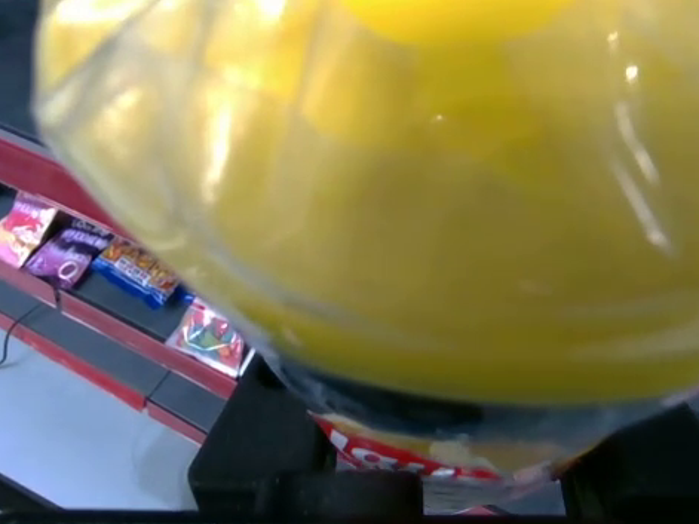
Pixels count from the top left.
How far into the scene is the point at column 5, row 61, counting from the camera?
around 0.488 metres
Is the gap between the camera and the point at column 42, row 391 smaller than 2 metres? True or false?
true
Please report the distance between the lens and the point at column 198, row 420.
around 1.113 metres
For this image, determine the depth of the point at column 184, row 333.
around 0.761 metres
Along the viewing direction, how far away is the point at column 45, row 460?
around 1.193 metres
Depth reading at the point at column 33, row 172?
around 0.400 metres
